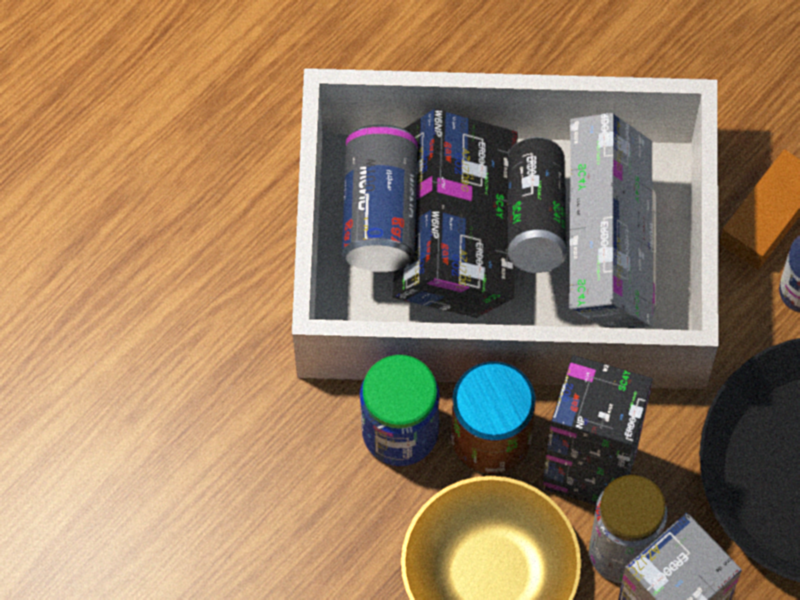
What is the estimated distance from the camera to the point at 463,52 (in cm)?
304.1

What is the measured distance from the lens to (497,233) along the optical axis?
9.519 ft

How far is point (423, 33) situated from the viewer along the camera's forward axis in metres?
3.05

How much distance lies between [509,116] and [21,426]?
21.23 inches

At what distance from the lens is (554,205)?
111.88 inches

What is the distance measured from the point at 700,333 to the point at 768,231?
0.564 feet

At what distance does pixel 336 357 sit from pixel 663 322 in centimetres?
31.4

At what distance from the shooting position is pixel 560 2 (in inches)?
120.45

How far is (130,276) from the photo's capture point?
2962 millimetres

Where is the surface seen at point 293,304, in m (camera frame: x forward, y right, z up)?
(2.951, -0.100, -0.004)

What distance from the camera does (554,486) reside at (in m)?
2.87

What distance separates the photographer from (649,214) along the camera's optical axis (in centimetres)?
287.4

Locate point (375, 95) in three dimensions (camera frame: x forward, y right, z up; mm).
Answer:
(2921, -23, 190)

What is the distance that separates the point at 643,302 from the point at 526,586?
0.28m

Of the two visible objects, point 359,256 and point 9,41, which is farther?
point 9,41
